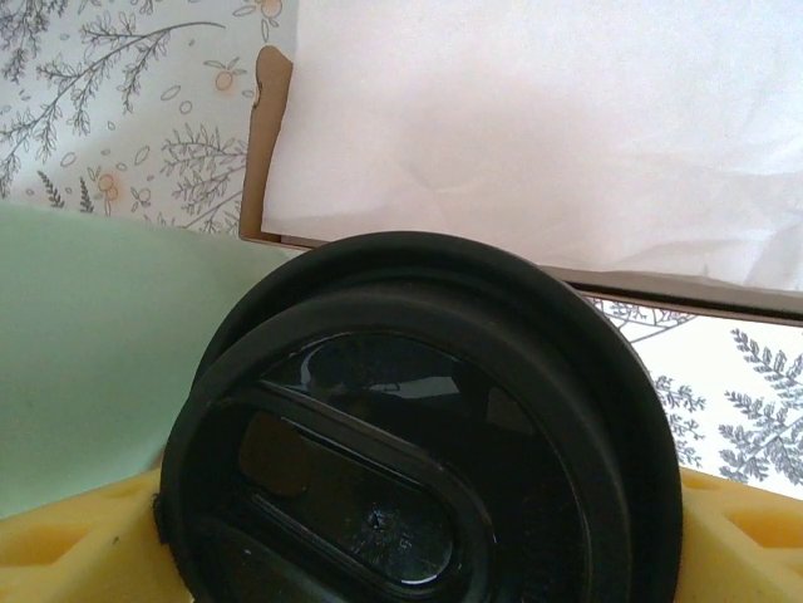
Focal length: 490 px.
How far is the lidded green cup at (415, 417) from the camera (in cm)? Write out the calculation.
Physical span ≈ 7.2 cm
Endpoints: (178, 417), (664, 417)
Apparent span = 664 − 178 = 486 px
Distance = focal length × physical span ÷ apparent span = 490 × 7.2 ÷ 486 = 7.3 cm
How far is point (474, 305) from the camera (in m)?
0.07
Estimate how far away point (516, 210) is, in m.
0.14
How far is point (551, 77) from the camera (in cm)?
14.1
